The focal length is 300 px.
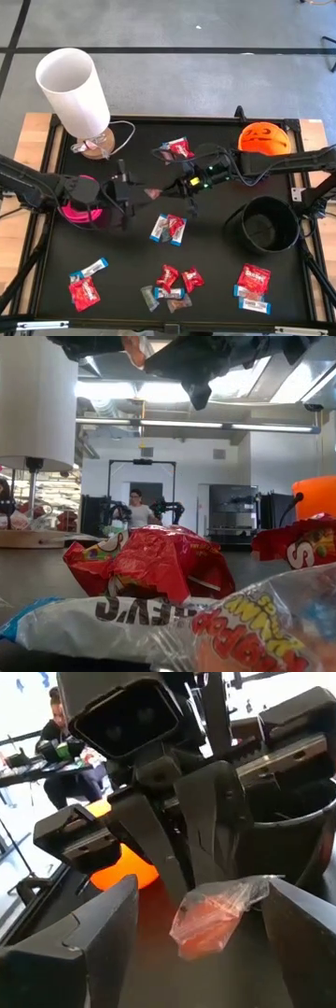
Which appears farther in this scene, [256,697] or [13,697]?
[13,697]

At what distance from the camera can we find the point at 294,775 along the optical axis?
181 mm

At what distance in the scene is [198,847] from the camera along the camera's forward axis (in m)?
0.150

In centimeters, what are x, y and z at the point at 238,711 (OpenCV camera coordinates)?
(21.9, -39.6, 94.0)

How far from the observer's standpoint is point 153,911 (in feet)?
1.625

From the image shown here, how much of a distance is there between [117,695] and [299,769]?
110 millimetres

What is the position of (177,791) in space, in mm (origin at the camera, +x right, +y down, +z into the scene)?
(5, -25, 158)

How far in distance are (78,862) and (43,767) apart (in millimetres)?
2035

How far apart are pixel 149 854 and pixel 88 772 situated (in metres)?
2.224

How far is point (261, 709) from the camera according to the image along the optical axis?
0.918 metres

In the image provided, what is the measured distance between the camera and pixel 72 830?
0.642 feet

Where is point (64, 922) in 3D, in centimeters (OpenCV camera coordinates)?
(-2.6, 2.0, 7.4)

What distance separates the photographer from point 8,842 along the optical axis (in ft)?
9.731

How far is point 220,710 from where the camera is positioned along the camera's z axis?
511mm

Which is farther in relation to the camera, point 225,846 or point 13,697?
point 13,697

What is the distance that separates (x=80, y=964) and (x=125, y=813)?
11.4cm

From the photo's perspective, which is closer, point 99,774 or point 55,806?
point 99,774

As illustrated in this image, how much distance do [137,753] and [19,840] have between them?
125.98 inches

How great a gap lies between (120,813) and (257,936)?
313 millimetres

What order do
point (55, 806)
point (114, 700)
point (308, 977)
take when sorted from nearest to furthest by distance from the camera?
1. point (308, 977)
2. point (114, 700)
3. point (55, 806)

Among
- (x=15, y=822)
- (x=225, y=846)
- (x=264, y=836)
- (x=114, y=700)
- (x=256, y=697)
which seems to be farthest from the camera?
(x=15, y=822)

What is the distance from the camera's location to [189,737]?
0.176 meters

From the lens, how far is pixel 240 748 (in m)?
0.170
